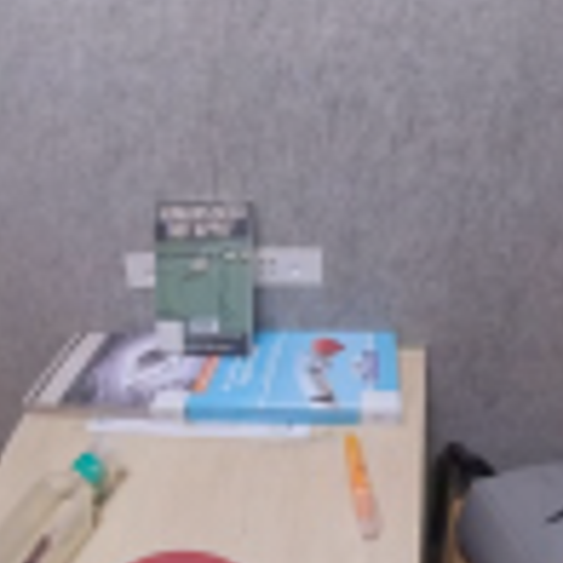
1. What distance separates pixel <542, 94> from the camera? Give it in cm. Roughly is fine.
Roughly 55cm
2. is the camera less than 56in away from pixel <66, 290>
Yes
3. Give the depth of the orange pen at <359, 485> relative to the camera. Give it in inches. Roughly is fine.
Roughly 18in
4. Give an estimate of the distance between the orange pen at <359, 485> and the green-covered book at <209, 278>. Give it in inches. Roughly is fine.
Roughly 13in
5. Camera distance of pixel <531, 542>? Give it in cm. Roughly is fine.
Roughly 51cm
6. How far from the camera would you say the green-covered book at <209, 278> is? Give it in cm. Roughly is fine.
Roughly 67cm
